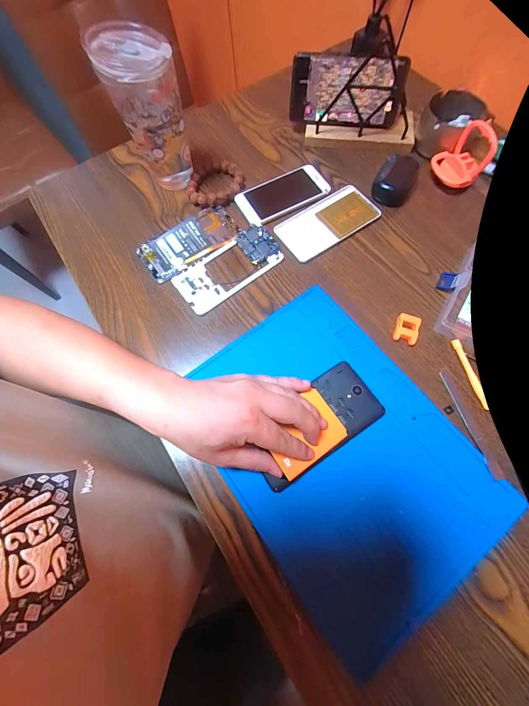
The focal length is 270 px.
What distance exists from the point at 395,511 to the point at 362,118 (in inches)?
21.51

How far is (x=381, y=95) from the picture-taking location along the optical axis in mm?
402

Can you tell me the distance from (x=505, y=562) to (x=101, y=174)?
71.3 centimetres

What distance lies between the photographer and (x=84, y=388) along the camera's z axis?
260 mm

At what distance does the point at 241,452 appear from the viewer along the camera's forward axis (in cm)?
25.8

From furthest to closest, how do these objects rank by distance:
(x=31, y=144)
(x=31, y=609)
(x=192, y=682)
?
(x=31, y=144)
(x=192, y=682)
(x=31, y=609)

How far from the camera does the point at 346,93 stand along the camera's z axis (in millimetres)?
400

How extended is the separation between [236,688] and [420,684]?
1.091ft

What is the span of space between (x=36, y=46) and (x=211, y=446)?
114.8 cm

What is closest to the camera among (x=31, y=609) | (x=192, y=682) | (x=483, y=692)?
(x=31, y=609)

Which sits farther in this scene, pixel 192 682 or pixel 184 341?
pixel 192 682

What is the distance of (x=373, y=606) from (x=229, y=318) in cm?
32.4

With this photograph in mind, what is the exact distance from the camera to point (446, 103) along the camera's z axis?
0.41m

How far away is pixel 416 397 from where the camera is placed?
30.6cm

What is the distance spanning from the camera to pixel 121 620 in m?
0.22

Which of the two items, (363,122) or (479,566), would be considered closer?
(479,566)

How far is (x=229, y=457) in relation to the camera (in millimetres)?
253

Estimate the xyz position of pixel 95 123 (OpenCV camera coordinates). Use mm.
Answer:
(-529, -717, 849)

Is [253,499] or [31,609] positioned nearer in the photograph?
[31,609]

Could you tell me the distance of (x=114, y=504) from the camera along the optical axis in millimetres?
253

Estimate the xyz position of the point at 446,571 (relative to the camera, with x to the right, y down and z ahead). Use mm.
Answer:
(169, 202, 252)

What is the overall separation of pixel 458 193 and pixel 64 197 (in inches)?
24.02

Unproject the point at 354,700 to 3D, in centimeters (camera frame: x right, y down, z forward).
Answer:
(7.5, 29.2, 22.8)
